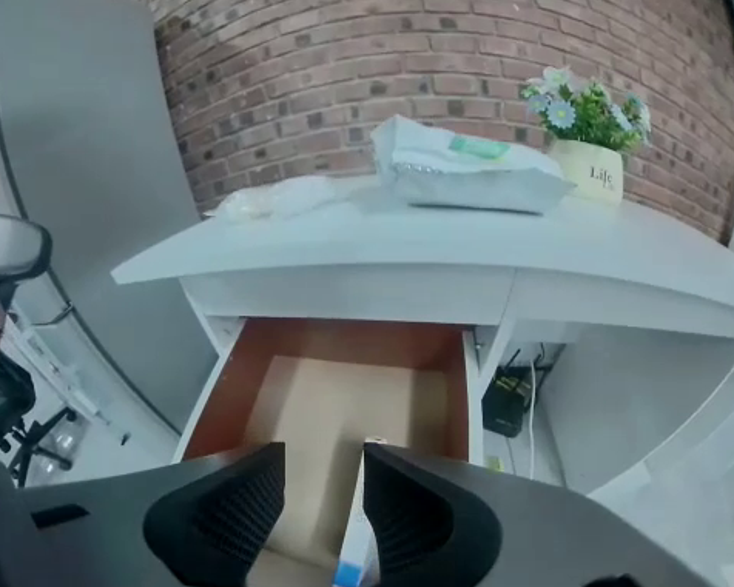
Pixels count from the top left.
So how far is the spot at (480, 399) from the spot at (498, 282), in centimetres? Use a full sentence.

The direct distance between the spot at (480, 399) and the spot at (498, 282) works out to 10.3 centimetres.

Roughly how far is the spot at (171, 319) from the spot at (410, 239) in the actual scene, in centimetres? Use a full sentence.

The spot at (171, 319) and the spot at (410, 239) are 70.0 centimetres apart.

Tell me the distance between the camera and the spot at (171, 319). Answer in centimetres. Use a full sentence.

From the look of it, the spot at (171, 319) is 51.5 centimetres from the camera.

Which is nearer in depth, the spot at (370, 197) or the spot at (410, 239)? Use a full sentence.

Of the spot at (410, 239) and the spot at (370, 197), the one nearer the lens is the spot at (410, 239).

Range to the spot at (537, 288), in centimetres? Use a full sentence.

The distance from the camera to the spot at (537, 288) is 15.8 centimetres.

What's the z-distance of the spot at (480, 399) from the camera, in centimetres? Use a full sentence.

The spot at (480, 399) appears at a camera distance of 18.6 centimetres.

